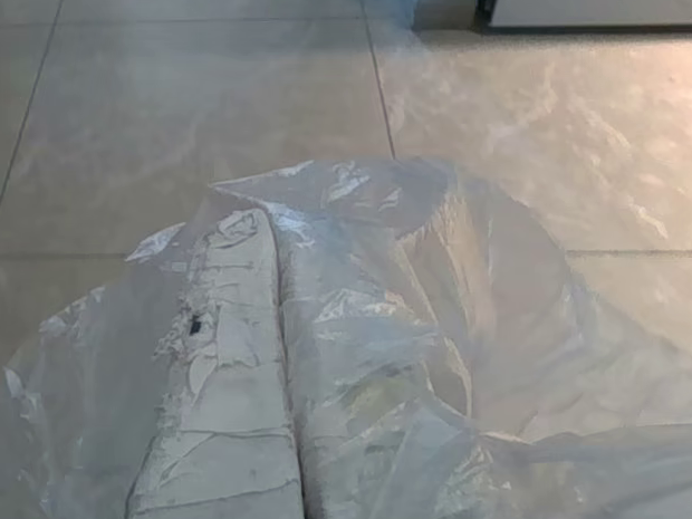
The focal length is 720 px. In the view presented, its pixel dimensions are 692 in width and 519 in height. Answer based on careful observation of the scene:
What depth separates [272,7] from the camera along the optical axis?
1.44m

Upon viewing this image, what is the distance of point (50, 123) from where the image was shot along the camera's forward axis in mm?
1156

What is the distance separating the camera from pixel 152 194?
1.07 meters

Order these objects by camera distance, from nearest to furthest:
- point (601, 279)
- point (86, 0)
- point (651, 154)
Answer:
point (601, 279) < point (651, 154) < point (86, 0)

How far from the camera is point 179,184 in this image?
3.574ft

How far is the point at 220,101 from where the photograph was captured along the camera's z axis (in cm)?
123.4

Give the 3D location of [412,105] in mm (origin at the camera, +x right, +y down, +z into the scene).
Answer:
(104, -259, 1266)

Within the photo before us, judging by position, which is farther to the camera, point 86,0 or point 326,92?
point 86,0

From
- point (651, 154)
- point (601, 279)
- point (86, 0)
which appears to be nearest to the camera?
point (601, 279)

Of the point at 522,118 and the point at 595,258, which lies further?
the point at 522,118

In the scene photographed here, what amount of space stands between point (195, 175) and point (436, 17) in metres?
0.60

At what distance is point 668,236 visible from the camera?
3.674ft

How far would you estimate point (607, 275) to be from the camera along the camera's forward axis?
3.461 ft

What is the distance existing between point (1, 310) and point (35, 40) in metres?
0.66

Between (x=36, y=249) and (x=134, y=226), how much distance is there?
145 millimetres

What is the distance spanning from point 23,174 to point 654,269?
931mm

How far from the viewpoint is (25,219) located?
1.01m

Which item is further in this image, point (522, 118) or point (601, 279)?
point (522, 118)

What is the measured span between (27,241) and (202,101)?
1.340ft

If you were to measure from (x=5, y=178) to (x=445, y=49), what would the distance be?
82.0cm

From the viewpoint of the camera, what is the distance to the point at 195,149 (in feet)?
3.75

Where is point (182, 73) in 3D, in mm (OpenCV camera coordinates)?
(-298, -337, 1280)

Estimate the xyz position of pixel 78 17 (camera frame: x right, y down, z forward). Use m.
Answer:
(-0.532, -0.484, 1.375)
